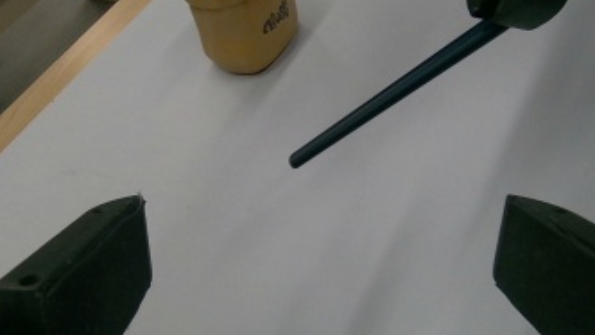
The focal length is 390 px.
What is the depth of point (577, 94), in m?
0.226
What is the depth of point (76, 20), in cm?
179.1
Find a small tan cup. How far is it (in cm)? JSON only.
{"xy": [246, 9], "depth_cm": 27.1}
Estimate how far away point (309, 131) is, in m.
0.268
